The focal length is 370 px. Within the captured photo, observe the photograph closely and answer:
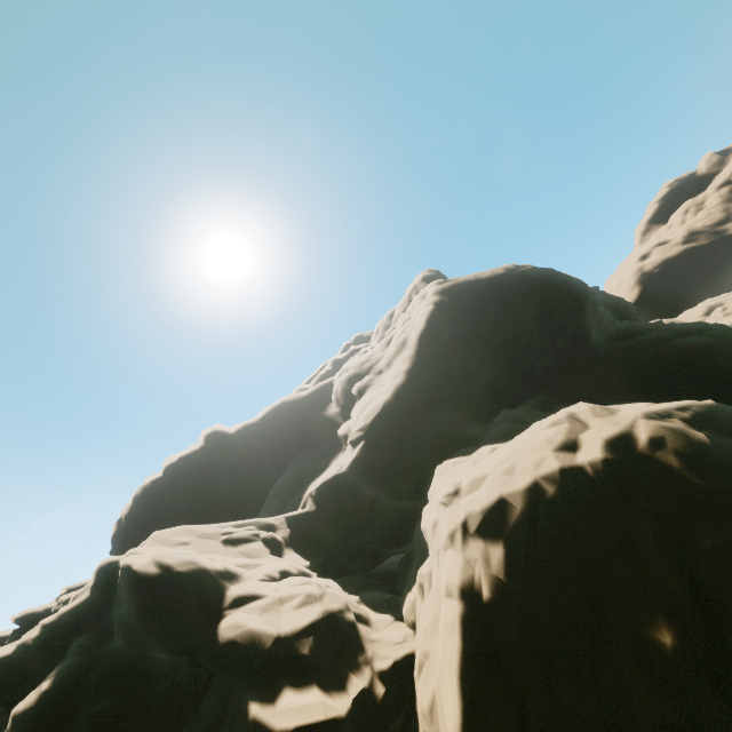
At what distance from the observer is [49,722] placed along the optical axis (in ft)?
26.3

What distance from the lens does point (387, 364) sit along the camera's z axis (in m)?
26.5

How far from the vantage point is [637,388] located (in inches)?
794

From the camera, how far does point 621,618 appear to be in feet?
21.7

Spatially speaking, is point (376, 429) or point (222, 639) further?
point (376, 429)

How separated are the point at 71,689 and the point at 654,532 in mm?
13246

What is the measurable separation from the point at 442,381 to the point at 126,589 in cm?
1777

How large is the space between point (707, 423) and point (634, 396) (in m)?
11.9

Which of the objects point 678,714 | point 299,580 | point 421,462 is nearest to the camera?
point 678,714

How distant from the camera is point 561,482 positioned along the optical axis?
8.94 meters

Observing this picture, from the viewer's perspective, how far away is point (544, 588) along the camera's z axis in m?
7.75

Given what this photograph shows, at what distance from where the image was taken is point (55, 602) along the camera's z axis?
15312 mm

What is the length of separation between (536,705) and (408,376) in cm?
1609

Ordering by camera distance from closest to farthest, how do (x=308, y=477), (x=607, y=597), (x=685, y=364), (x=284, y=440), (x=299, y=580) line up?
(x=607, y=597), (x=299, y=580), (x=685, y=364), (x=308, y=477), (x=284, y=440)

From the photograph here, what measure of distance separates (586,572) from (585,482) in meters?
2.00

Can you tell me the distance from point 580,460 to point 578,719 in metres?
4.93

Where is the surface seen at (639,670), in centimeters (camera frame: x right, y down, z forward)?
(454, 505, 606)

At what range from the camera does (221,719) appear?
7.41 m

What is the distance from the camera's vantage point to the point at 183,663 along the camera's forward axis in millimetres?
8586

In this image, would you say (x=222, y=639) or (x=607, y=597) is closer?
(x=607, y=597)

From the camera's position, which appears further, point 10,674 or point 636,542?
point 10,674

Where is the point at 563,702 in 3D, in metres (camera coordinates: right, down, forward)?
(3.60, 6.14, 6.67)

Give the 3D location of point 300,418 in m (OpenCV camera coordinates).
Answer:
(-5.93, 4.69, 33.00)
